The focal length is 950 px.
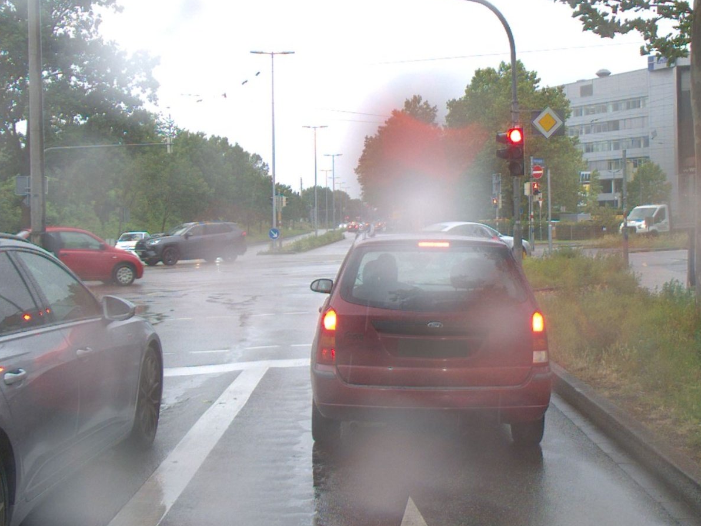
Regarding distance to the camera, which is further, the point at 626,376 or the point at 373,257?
the point at 626,376

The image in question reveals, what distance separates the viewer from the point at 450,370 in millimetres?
6046

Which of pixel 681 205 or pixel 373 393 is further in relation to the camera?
pixel 681 205

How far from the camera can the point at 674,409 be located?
7158mm

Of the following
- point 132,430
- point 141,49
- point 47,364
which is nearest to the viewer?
point 47,364

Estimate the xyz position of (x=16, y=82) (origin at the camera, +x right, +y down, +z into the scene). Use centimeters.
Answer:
(-2387, -1228, 6872)

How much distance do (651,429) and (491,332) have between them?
1548 millimetres

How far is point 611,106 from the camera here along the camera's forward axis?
23.4 feet

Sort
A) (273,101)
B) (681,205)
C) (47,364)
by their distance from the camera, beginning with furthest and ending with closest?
(273,101) → (681,205) → (47,364)

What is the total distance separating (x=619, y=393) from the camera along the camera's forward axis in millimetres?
8043

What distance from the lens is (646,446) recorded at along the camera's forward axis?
658 centimetres

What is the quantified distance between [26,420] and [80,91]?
196ft

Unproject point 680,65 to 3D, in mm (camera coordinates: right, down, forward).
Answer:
(2470, -1409, 6951)

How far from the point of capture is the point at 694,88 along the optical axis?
6.89m

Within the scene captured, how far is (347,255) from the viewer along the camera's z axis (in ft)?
20.2

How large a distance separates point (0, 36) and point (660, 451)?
59970 millimetres

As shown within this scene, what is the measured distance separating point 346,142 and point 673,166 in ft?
8.61

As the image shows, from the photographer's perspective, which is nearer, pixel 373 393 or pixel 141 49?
pixel 373 393

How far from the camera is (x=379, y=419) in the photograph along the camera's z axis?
604 cm

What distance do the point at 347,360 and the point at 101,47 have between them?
202 feet

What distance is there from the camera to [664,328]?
34.4 feet

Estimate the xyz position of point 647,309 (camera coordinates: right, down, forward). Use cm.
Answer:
(382, 58, 1208)

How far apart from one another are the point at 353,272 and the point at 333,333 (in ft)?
1.30
